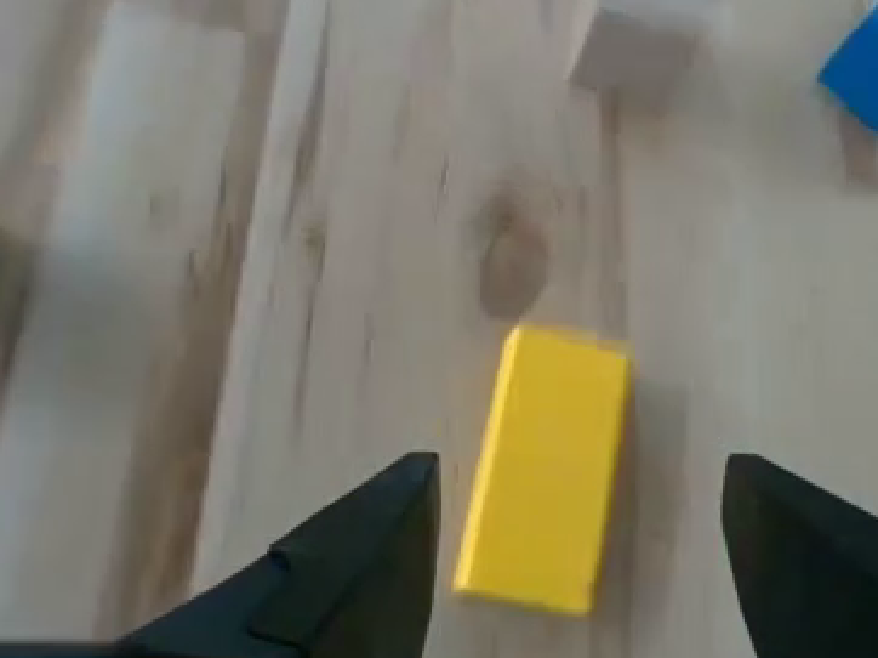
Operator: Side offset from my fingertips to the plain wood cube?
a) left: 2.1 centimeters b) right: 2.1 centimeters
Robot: b
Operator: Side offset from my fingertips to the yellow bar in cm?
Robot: left: 0.6 centimeters
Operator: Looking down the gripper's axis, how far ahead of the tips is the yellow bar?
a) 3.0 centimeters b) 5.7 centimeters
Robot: b
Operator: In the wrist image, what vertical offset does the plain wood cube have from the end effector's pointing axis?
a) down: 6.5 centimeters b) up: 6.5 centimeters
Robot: b
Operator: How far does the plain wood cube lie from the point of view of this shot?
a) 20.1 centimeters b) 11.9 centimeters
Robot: a
